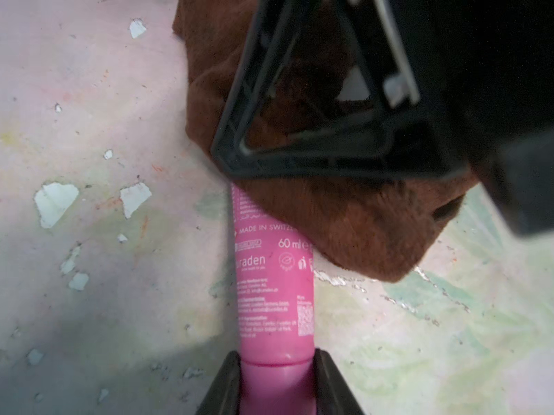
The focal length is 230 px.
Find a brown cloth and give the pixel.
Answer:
(365, 222)

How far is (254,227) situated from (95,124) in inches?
3.75

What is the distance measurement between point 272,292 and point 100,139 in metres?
0.11

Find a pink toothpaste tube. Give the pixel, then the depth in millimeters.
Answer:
(274, 287), 85 millimeters

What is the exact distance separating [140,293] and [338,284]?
0.09 metres

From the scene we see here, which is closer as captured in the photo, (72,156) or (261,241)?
(261,241)

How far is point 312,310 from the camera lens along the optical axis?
91mm

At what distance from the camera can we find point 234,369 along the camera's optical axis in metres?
0.08

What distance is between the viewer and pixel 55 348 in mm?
92

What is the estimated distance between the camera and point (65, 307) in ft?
0.31

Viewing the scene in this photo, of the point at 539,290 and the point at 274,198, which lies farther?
the point at 539,290

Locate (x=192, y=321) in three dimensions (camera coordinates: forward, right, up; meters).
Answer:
(0.099, -0.036, -0.046)

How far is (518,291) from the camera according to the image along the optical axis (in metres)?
0.12

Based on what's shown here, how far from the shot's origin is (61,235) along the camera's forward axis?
0.338ft

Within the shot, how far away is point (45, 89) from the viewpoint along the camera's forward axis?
12.0 centimetres

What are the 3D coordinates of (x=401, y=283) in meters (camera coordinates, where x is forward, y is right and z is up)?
(0.111, 0.061, -0.035)

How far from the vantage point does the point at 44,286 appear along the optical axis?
0.10m

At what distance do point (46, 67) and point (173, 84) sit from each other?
0.06 metres
